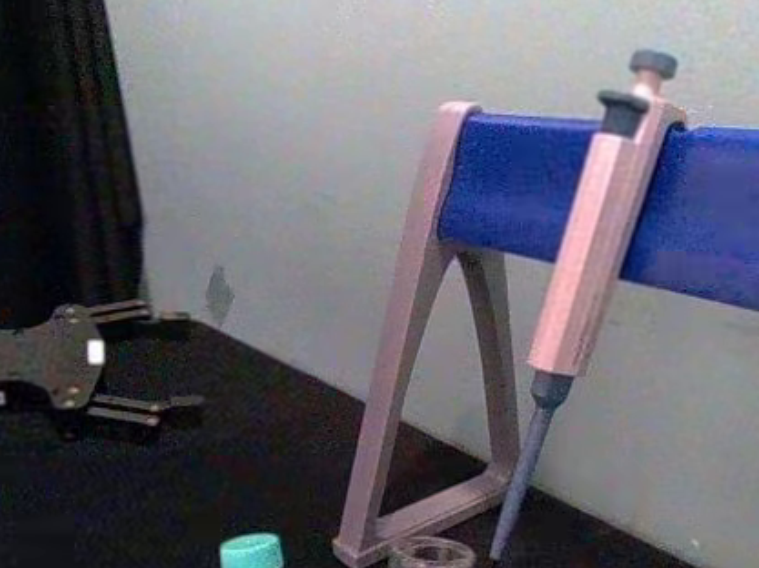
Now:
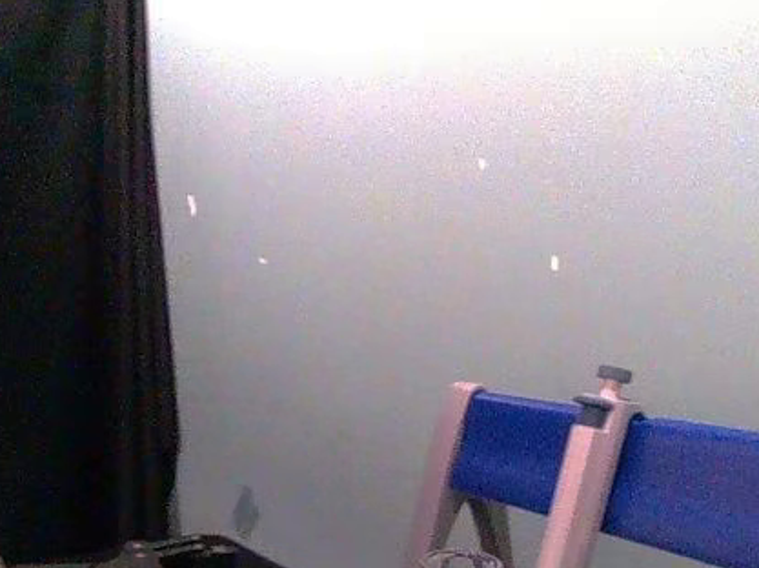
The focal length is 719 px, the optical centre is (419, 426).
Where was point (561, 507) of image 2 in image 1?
[574, 243]
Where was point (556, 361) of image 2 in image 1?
[570, 84]
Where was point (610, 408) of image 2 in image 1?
[645, 110]
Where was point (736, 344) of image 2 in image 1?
out of view
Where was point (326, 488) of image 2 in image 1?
[303, 261]
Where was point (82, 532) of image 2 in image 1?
[48, 319]
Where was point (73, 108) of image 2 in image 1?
out of view
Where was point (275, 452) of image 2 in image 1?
[246, 223]
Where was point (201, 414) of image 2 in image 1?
[162, 183]
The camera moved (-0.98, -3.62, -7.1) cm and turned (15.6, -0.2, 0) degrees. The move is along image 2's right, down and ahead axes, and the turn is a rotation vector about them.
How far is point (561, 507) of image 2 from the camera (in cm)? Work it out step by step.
Match in image 1: (574, 243)
Lens distortion: small
Corrected for the turn = (574, 243) rotated by (-15.6, 0.2, 0) degrees = (572, 443)
Parallax in y = 443 - 507 = -64 px
Pixels from centre = 443 - 426 = 17 px
Depth = (focal length * move down - pixels from centre * move ahead) / parallax = (719 * (-3.62) - 17 * (-7.1)) / (-64) = (-2602.78 - (-120.7)) / (-64) = -2482.08 / (-64) = 38.8 cm
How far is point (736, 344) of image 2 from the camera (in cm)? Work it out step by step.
Match in image 1: out of view, so can't triangulate
Depth ≈ 45.8 cm
